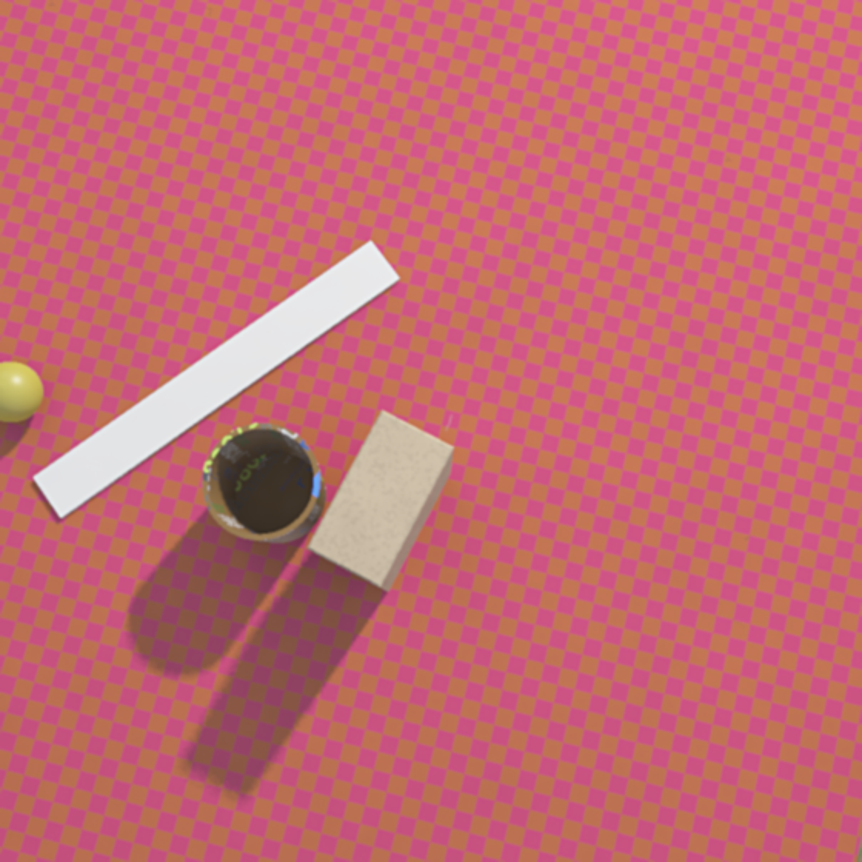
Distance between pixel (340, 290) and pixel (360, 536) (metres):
0.157
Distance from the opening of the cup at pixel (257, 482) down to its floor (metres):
0.054
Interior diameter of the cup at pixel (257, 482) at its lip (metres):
0.047
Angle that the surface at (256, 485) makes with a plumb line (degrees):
90
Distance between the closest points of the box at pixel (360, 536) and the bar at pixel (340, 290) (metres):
0.066
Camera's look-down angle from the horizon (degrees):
80
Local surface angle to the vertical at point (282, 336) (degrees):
90
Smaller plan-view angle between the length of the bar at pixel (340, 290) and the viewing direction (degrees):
54
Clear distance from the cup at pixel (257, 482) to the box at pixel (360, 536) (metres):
0.010
